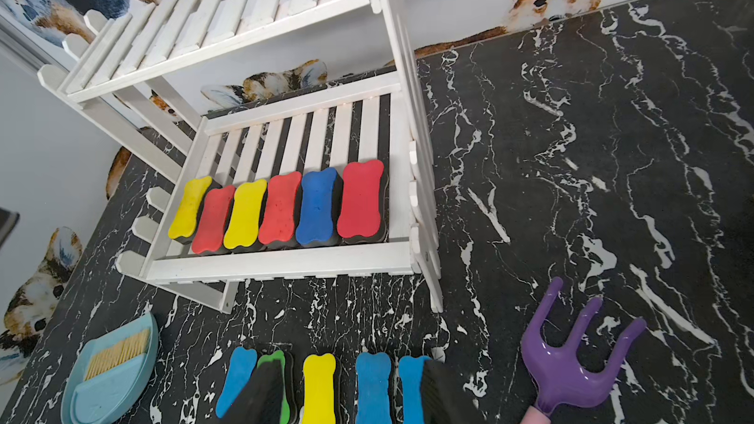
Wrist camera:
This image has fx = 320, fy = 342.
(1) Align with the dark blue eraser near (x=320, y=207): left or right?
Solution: Pretty sure it's left.
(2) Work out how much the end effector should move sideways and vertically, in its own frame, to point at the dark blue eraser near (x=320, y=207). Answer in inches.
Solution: It's 1 inch to the left and 2 inches down in the gripper's frame.
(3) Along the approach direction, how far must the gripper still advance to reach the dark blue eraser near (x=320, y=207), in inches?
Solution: Roughly 7 inches.
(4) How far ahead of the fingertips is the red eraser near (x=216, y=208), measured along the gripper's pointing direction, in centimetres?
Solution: Around 22 centimetres to go.
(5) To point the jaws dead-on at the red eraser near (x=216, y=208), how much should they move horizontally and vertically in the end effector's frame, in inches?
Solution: To line the gripper up with the red eraser near (x=216, y=208) in its own frame, it should move 6 inches to the left and 3 inches down.
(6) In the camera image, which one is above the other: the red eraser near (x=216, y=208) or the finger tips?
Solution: In the camera image, the red eraser near (x=216, y=208) is above the finger tips.
